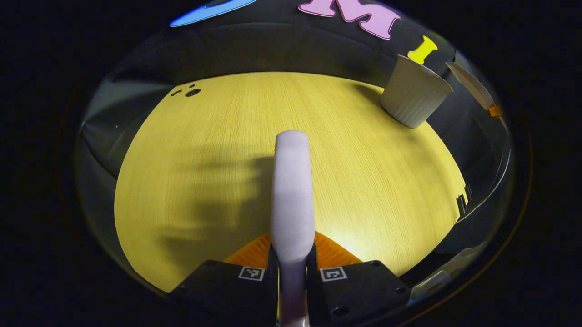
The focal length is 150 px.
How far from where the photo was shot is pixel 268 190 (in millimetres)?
199

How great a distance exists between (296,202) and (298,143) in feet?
0.220

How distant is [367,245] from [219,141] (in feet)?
1.033

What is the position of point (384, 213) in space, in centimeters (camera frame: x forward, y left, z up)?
(19.3, -15.6, -8.9)

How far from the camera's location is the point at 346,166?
9.29 inches

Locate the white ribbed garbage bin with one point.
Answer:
[413,93]

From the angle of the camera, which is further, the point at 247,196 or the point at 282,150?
the point at 247,196

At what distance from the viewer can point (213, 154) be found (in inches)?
8.79

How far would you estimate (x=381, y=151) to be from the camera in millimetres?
266

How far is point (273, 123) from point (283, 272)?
26.8 centimetres

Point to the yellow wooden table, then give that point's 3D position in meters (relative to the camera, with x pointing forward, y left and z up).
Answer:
[204, 181], at (0.195, 0.131, -0.028)

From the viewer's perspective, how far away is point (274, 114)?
289 mm

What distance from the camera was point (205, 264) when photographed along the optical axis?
0.060 m

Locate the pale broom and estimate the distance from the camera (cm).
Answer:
[292, 190], 11.6 cm

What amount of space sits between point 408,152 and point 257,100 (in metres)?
0.407

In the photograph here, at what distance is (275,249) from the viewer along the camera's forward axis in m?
0.095

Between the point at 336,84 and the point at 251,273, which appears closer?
the point at 251,273

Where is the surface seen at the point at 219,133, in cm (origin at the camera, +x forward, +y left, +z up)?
(24.9, 13.6, 7.0)

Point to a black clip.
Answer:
(462, 204)

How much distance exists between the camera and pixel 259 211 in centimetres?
18.1

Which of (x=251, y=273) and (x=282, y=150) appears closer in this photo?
(x=251, y=273)
